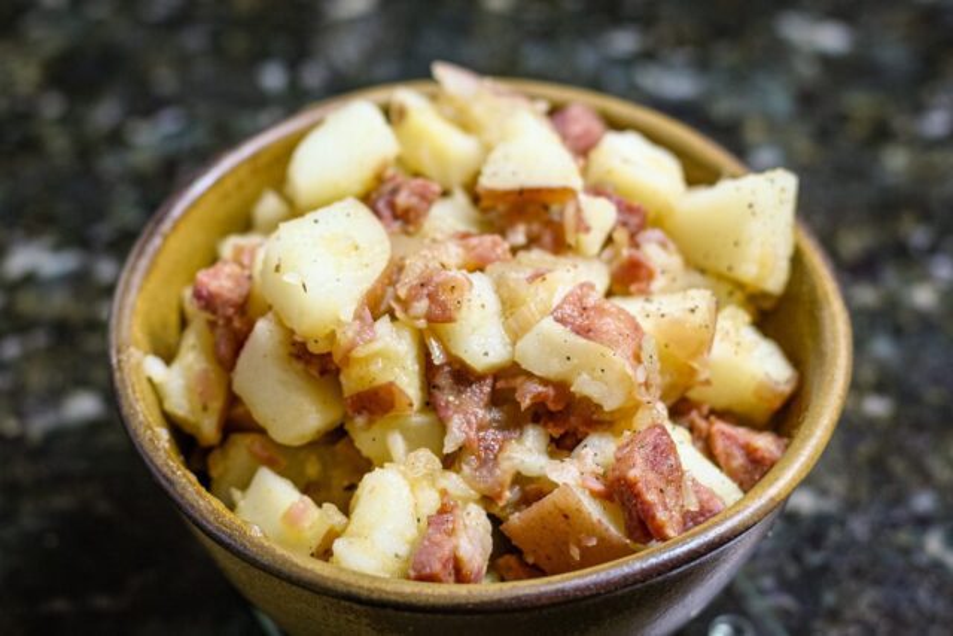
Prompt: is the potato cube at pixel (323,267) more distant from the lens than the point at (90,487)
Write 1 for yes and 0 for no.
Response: 0

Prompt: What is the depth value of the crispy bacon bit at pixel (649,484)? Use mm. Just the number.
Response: 325

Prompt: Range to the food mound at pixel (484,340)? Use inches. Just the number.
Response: 13.6

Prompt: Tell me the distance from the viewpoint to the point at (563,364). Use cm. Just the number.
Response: 33.7

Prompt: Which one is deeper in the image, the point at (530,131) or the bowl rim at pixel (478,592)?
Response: point at (530,131)

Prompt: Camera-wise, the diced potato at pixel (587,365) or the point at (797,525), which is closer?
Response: diced potato at pixel (587,365)

